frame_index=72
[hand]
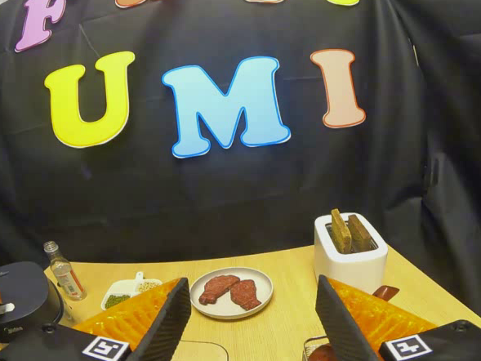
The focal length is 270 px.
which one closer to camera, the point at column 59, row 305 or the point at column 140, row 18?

The point at column 59, row 305

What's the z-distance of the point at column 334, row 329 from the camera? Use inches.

3.8 in

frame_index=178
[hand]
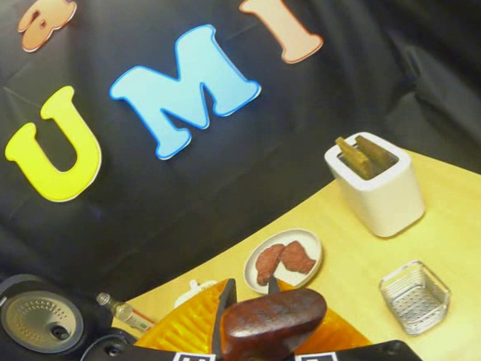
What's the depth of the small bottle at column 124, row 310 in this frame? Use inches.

20.6 in

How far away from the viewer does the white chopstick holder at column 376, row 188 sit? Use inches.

16.2 in

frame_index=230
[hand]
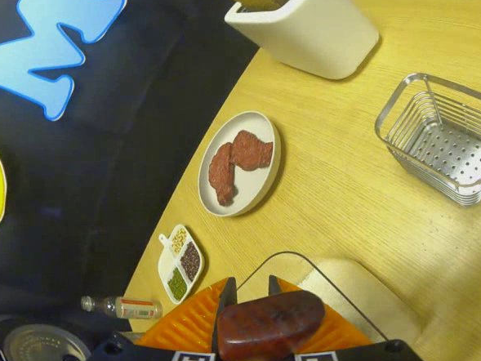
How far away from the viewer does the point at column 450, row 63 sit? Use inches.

8.3 in

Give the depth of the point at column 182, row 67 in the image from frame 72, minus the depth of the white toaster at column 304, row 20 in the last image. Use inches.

18.8 in

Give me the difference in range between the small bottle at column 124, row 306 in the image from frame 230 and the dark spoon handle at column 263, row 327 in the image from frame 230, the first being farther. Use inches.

15.5 in

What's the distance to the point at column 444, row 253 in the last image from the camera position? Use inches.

7.2 in

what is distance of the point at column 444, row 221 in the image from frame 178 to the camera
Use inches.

15.9 in

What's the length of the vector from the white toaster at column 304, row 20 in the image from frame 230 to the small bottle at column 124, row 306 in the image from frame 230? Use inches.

25.4 in

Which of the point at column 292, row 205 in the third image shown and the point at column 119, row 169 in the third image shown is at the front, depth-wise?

The point at column 292, row 205 in the third image shown

